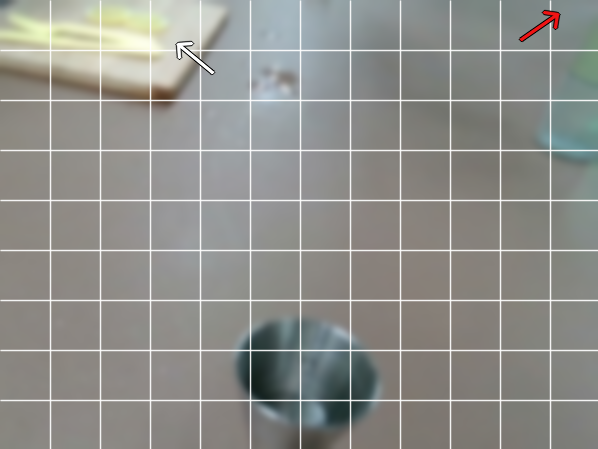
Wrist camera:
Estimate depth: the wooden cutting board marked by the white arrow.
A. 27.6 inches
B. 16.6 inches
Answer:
A
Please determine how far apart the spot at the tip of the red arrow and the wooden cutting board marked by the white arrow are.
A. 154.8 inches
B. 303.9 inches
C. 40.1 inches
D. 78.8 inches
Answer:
C
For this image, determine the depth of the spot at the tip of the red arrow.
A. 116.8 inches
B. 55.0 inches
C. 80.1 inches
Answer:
B
